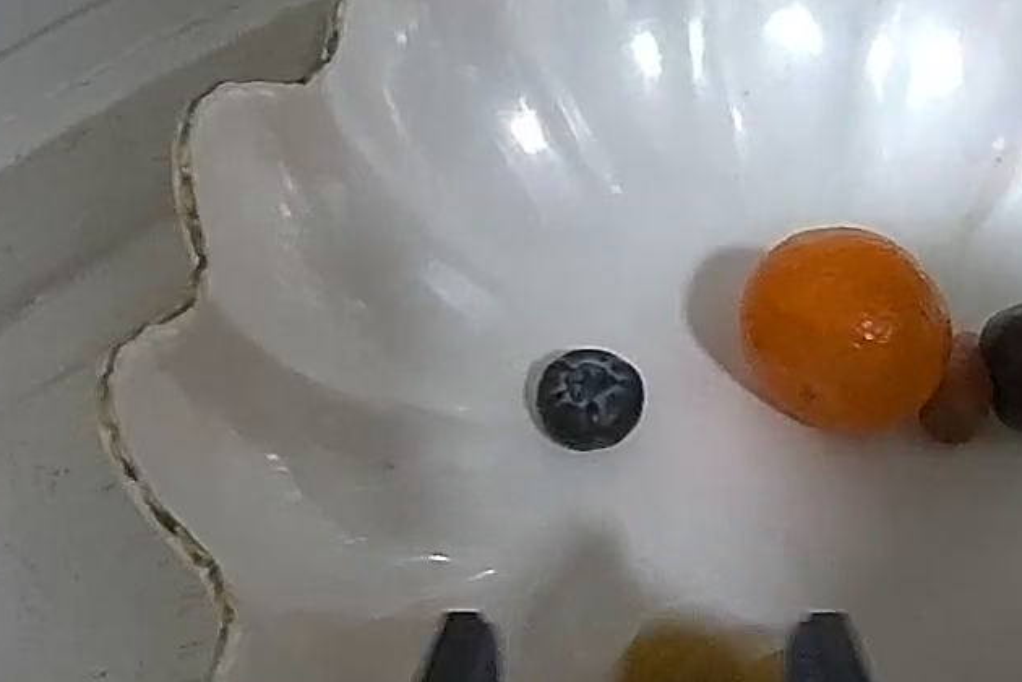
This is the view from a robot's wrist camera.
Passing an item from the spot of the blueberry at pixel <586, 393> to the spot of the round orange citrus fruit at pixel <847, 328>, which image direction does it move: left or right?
right
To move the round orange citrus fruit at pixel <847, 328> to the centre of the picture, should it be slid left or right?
left
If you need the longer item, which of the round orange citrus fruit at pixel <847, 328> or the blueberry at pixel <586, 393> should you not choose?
the blueberry
